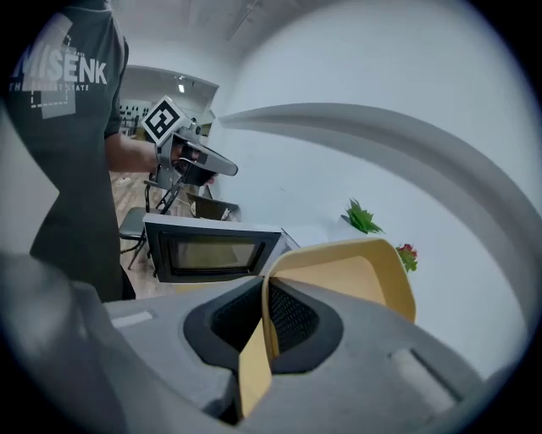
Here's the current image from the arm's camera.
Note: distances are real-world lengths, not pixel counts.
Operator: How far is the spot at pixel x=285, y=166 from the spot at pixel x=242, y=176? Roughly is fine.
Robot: My estimate is 65 cm.
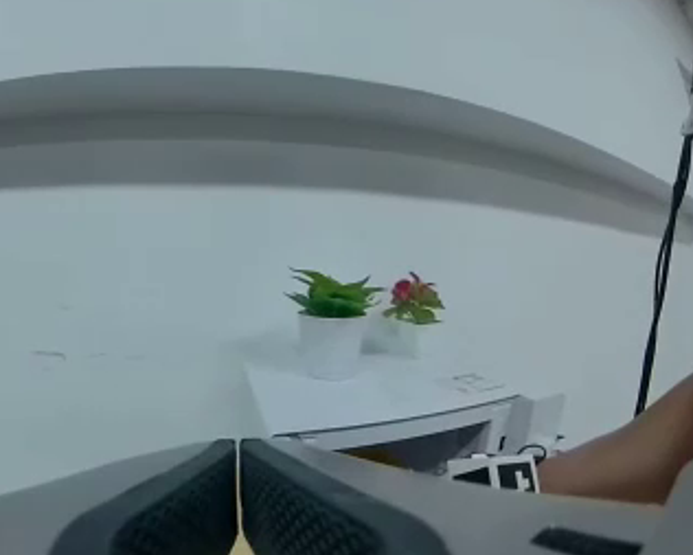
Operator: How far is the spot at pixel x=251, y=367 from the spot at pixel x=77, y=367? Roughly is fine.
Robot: My estimate is 35 cm.
